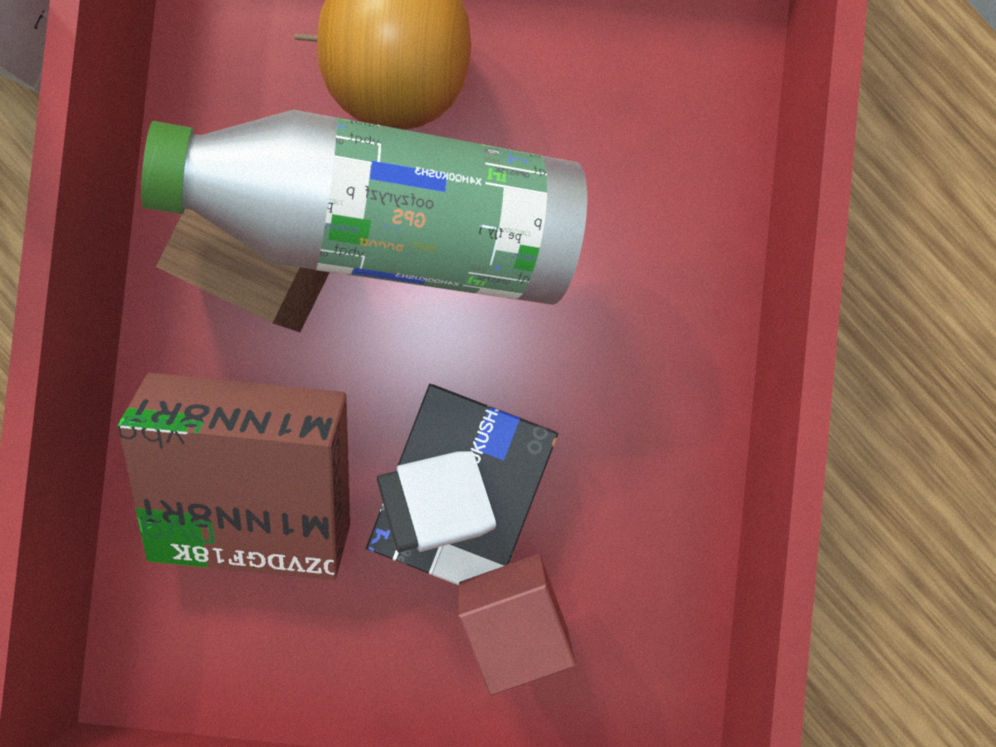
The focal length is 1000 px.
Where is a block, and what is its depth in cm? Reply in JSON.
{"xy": [515, 625], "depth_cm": 37.1}
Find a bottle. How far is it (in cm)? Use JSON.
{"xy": [378, 202], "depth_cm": 33.9}
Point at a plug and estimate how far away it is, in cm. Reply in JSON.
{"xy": [436, 502], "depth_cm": 38.8}
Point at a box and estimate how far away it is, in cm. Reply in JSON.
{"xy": [239, 475], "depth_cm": 37.8}
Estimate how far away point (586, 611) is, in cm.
43.5
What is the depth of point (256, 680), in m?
0.435
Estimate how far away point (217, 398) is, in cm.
38.3
